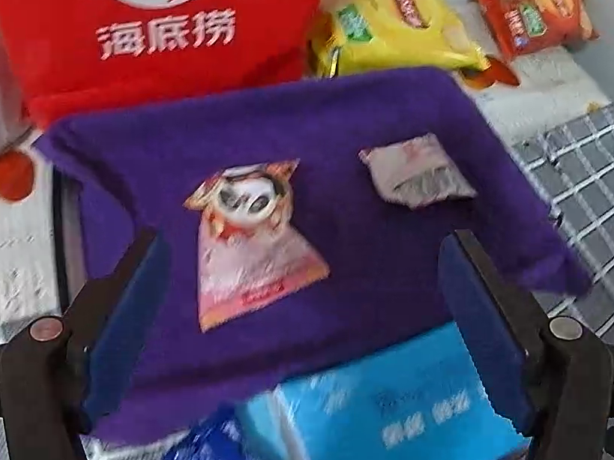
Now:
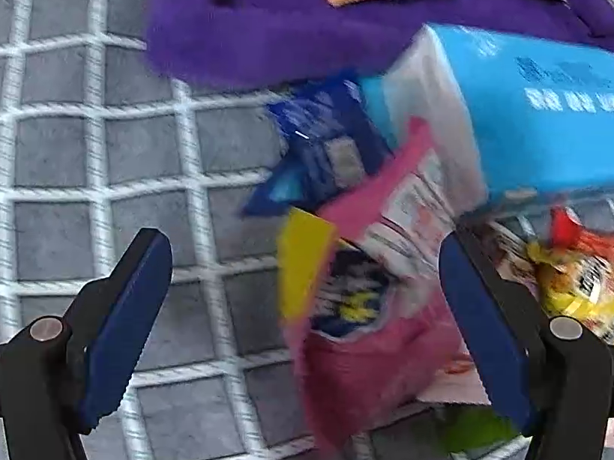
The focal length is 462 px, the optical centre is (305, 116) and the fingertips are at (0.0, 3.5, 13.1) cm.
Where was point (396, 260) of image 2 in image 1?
out of view
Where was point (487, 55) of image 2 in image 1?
[337, 409]
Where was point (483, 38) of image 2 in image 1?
[333, 387]
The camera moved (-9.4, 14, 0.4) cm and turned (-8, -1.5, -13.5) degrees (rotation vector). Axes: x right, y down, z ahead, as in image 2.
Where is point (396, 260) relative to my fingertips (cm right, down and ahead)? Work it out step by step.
Match in image 1: out of view, so can't triangulate
Depth by eye ≈ 12.7 cm
Right of the camera ≈ 2.6 cm
Down from the camera ≈ 4.1 cm
Offset = (right, down, depth) - fingertips = (2.6, 4.1, 12.7) - (0.0, 3.5, 13.1) = (2.6, 0.6, -0.4) cm
Between the fingers? maybe
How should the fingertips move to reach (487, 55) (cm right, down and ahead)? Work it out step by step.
Match in image 1: (337, 409)
Lens distortion: too large to triangulate
Depth by eye ≈ 20.0 cm
Right of the camera ≈ 8.4 cm
Down from the camera ≈ -2.8 cm
Offset = (right, down, depth) - fingertips = (8.4, -2.8, 20.0) - (0.0, 3.5, 13.1) = (8.4, -6.3, 6.9) cm
Between the fingers? no
